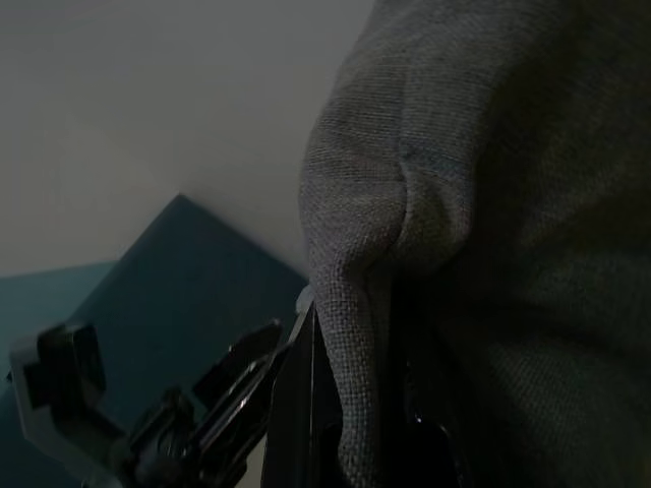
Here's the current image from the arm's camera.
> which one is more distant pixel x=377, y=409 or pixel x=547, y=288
pixel x=547, y=288
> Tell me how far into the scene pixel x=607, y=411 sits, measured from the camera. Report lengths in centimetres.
approx. 8.6 cm
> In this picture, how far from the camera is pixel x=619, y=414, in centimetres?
approx. 8.7 cm
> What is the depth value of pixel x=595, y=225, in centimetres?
approx. 8.6 cm
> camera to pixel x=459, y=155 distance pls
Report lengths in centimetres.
approx. 7.5 cm
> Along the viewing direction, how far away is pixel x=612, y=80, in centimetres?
approx. 7.7 cm
